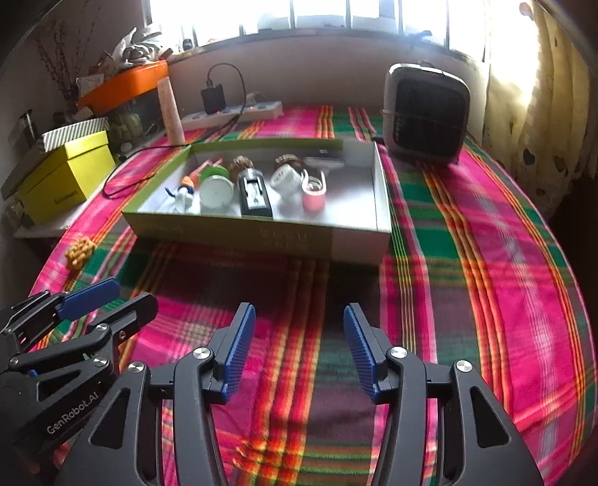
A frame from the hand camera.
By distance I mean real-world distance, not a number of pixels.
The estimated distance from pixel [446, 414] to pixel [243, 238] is 6.4 inches.
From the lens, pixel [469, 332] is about 4.7 inches away.
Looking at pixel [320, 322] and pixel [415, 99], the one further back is pixel [415, 99].
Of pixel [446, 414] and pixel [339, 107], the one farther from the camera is pixel [339, 107].
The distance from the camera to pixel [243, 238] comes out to 6.6 inches.
